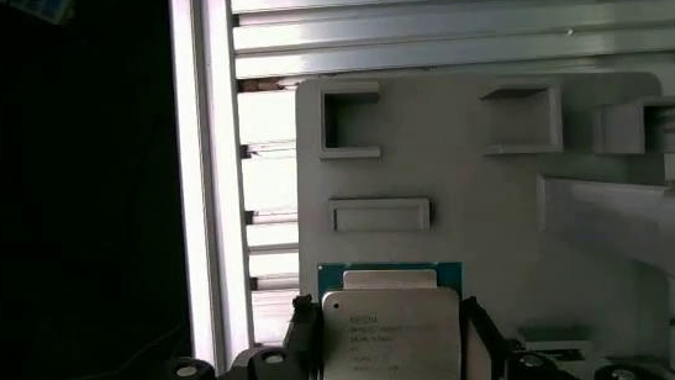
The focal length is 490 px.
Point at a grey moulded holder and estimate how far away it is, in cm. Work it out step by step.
Pixel: (526, 123)
Endpoints: (520, 81), (523, 154)
Span in pixels = √((523 - 520)² + (154 - 81)²) = 73 px
Actual span ≈ 3.8 cm
Distance = focal length · actual span / span in pixels = 490 · 3.8 / 73 = 25.5 cm
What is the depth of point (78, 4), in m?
1.104
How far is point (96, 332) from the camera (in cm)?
110.7
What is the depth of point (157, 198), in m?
1.104
